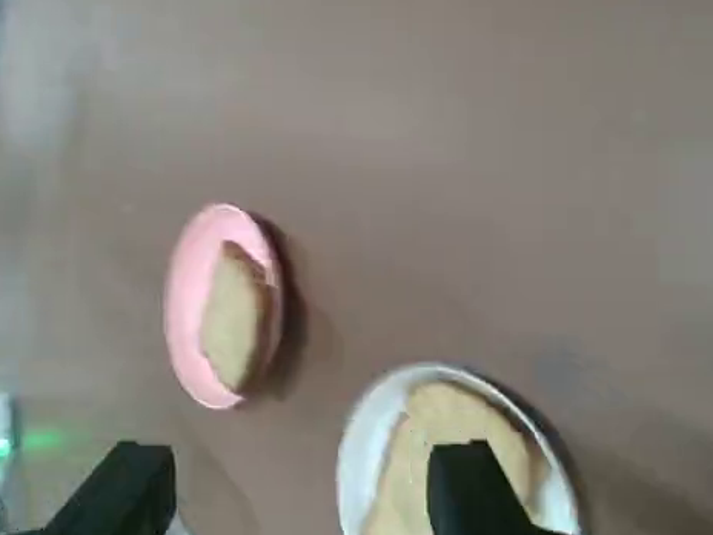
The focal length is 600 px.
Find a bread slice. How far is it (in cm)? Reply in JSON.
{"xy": [237, 306], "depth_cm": 52.2}
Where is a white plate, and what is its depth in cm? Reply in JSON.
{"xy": [377, 412], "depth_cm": 42.5}
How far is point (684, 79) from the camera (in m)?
0.301
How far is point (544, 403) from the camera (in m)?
0.346
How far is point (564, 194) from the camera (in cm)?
34.6
